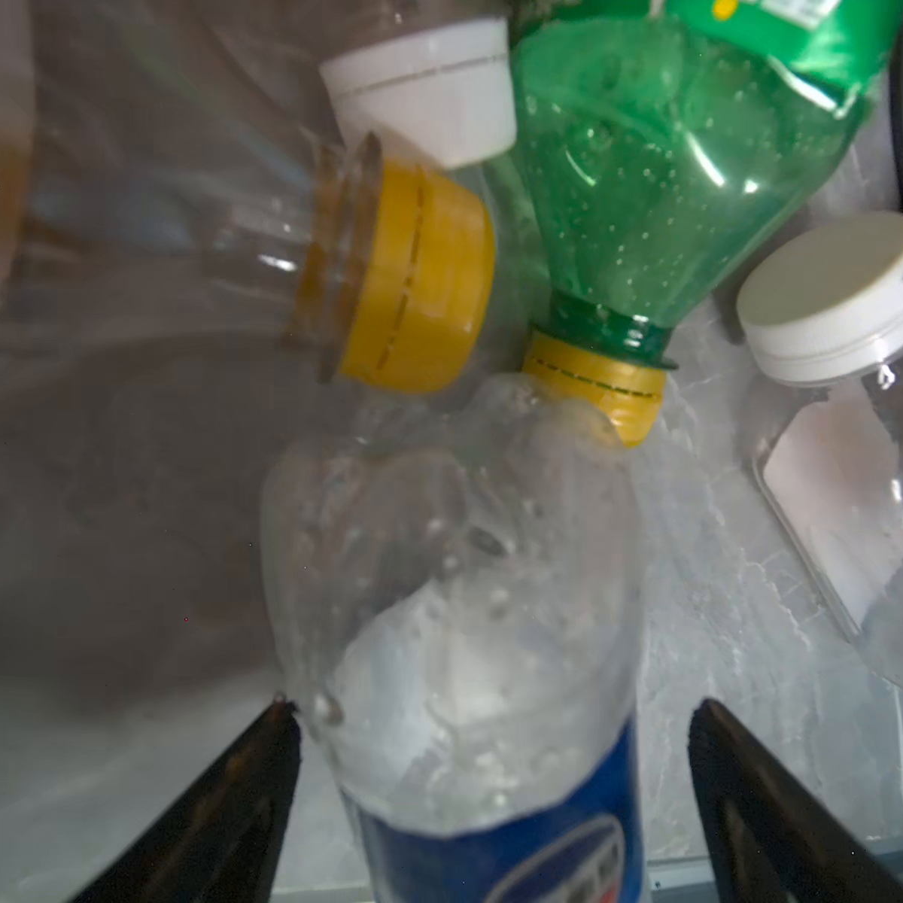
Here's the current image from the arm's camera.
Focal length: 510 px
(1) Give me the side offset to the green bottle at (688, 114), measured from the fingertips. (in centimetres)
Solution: 3.1 centimetres right
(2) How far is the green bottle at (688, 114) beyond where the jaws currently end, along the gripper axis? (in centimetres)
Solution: roughly 2.9 centimetres
